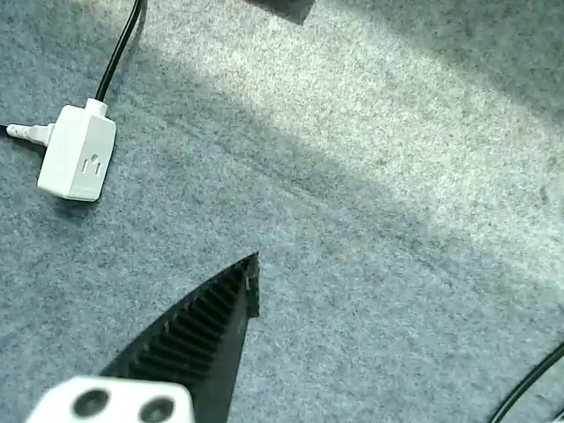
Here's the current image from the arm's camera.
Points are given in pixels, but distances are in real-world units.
Input: Between the spot at pixel <118, 126> and the spot at pixel <19, 24>, how far is it?
Output: 0.085 m.
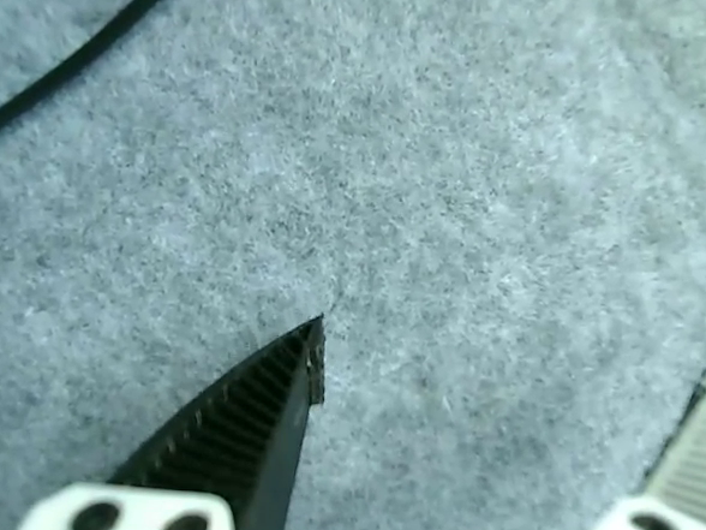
Input: Between the spot at pixel <356, 94> and the spot at pixel <357, 212>, how far is it?
Output: 0.026 m.
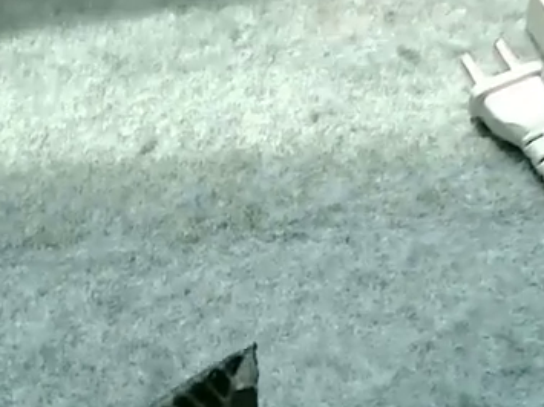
Input: Between the spot at pixel <31, 400> and the spot at pixel <80, 98>, how far is it?
Output: 0.118 m.
